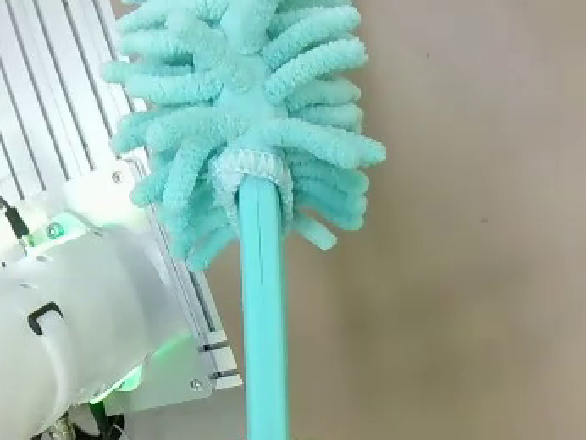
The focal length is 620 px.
Prompt: What's the distance to the surface at (68,168) from the camera position? Reply in plain English.
Response: From the viewpoint of this photo, the surface at (68,168) is 588mm away.

Prompt: From where this photo was taken, how far away is the surface at (149,124)? Reply in plain English.
Response: The surface at (149,124) sits 150mm from the camera.

Prompt: Kindly provide the distance between the surface at (149,124) and the surface at (270,87). Reply in plain English.
Response: The 3D distance between the surface at (149,124) and the surface at (270,87) comes to 31mm.

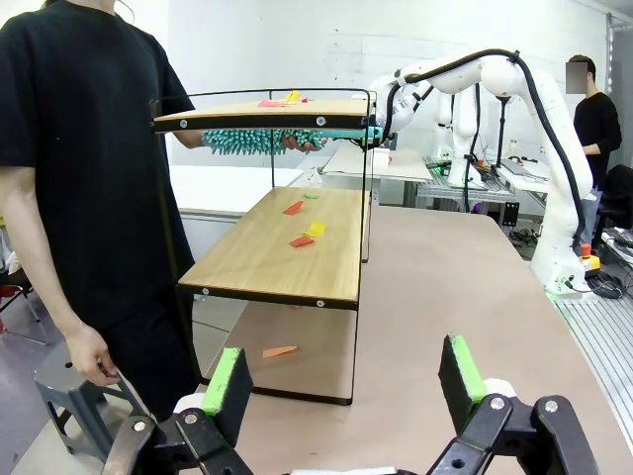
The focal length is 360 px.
Prompt: What's the distance to the surface at (60,167) from the camera position? Reply in plain English.
Response: From the viewpoint of this photo, the surface at (60,167) is 418mm away.

Prompt: From where this photo was taken, how far away is the surface at (600,133)? Reply in plain English.
Response: The surface at (600,133) sits 1641mm from the camera.

Prompt: Kindly provide the distance between the surface at (542,184) and the surface at (307,452). Reply in plain English.
Response: The 3D distance between the surface at (542,184) and the surface at (307,452) comes to 2204mm.

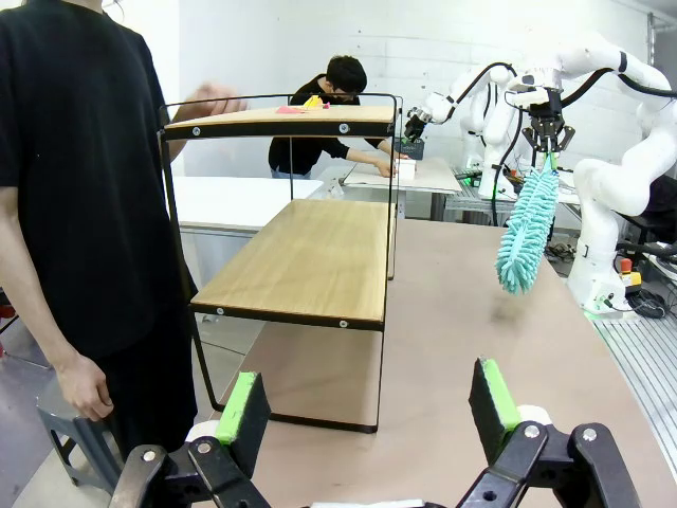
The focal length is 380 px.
Prompt: What's the distance to the surface at (581,375) from the camera position? Reply in plain English.
Response: From the viewpoint of this photo, the surface at (581,375) is 497mm away.

Prompt: From where this photo was taken, how far away is the surface at (554,123)? Reply in plain English.
Response: The surface at (554,123) sits 682mm from the camera.

Prompt: Kindly provide the distance between the surface at (300,201) and the surface at (363,124). Reply in plain English.
Response: The 3D distance between the surface at (300,201) and the surface at (363,124) comes to 446mm.

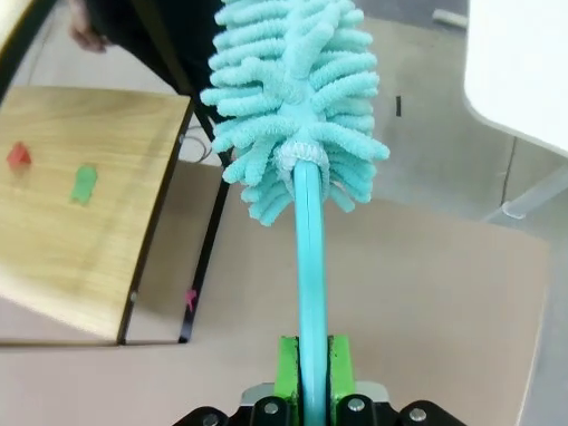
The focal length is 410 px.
Prompt: What's the distance to the surface at (5,383) from the camera position? Reply in plain English.
Response: From the viewpoint of this photo, the surface at (5,383) is 457mm away.

Prompt: From where this photo was taken, how far away is the surface at (48,195)? Reply in plain English.
Response: The surface at (48,195) sits 325mm from the camera.

Prompt: Kindly provide the distance between the surface at (48,195) and the surface at (368,294). Reply in plain English.
Response: The 3D distance between the surface at (48,195) and the surface at (368,294) comes to 329mm.

